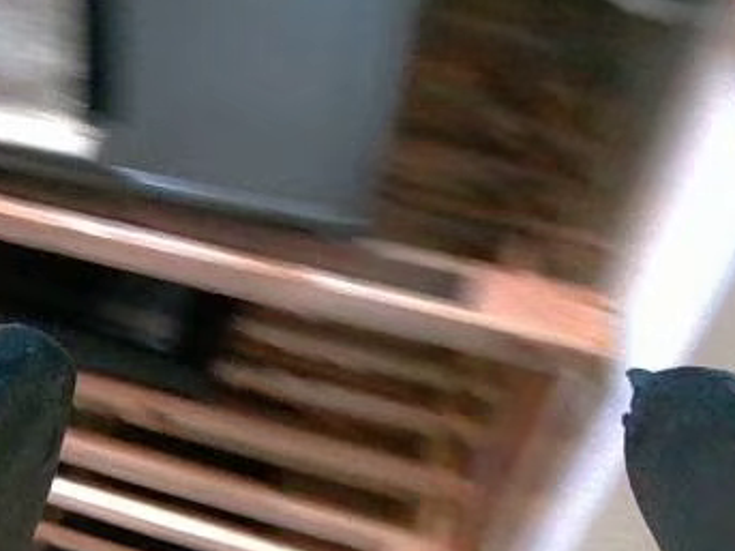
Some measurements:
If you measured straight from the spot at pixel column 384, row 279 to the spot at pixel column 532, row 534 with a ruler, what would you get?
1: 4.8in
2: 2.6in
1: 4.8in
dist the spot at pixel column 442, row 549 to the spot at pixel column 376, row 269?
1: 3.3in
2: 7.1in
2: 7.1in
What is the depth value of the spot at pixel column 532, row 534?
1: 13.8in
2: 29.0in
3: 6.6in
1: 13.8in
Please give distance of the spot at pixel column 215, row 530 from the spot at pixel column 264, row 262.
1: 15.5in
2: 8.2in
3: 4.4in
2: 8.2in
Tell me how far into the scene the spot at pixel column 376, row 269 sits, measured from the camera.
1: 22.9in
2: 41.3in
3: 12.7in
3: 12.7in
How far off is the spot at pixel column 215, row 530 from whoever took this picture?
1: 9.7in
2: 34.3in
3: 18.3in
3: 18.3in
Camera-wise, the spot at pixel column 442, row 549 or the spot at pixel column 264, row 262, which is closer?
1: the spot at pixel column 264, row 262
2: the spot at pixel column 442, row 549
1: the spot at pixel column 264, row 262
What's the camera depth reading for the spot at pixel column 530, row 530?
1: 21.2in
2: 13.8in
2: 13.8in
